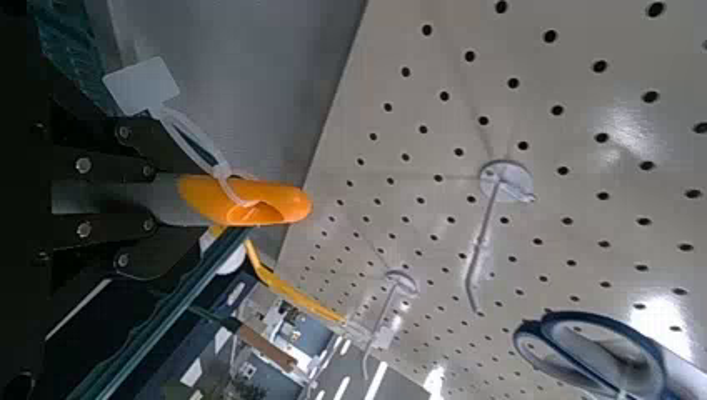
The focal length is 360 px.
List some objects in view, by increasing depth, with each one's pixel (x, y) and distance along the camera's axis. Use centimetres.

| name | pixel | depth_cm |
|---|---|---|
| blue scissors | [604, 357] | 18.9 |
| white pegboard hook | [504, 180] | 24.3 |
| yellow handled tool | [275, 284] | 33.6 |
| white pegboard hook | [402, 282] | 37.4 |

